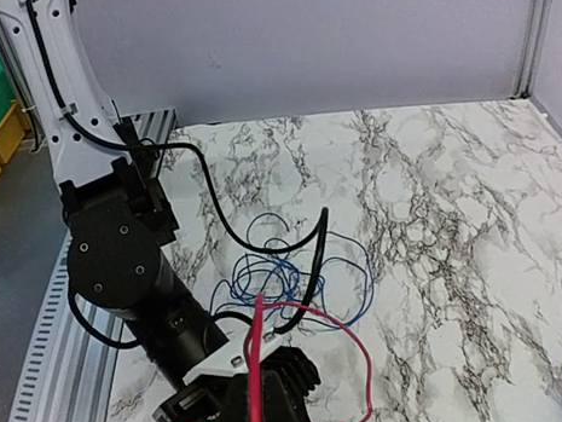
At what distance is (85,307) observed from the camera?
1.585 feet

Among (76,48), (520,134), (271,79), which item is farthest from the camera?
(271,79)

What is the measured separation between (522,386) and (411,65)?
0.589 meters

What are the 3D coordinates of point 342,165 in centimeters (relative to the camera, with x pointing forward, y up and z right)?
(62.6, 6.9, 9.4)

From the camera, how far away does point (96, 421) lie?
0.378 metres

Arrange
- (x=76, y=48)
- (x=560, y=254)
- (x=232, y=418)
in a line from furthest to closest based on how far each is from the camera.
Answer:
1. (x=560, y=254)
2. (x=76, y=48)
3. (x=232, y=418)

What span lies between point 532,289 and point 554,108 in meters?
0.433

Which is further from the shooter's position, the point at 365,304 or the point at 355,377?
the point at 365,304

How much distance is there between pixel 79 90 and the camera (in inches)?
10.97

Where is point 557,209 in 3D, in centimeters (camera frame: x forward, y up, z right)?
(51.8, -0.5, 40.3)

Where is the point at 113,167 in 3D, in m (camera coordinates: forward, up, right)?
(0.299, 0.032, -0.128)

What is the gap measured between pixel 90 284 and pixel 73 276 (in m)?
0.012

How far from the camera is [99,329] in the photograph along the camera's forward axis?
0.459 m

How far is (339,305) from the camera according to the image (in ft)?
1.516

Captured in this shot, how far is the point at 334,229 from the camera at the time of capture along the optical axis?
1.769 feet

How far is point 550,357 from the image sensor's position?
1.241 ft

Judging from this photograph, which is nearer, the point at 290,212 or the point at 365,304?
the point at 365,304

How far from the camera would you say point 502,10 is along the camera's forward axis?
0.649 meters

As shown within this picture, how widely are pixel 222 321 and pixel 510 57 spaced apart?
73.2cm

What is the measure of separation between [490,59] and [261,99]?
1.537ft

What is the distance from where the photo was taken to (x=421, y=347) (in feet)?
1.356

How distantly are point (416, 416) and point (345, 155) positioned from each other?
0.400 m

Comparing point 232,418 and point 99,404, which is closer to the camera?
point 232,418
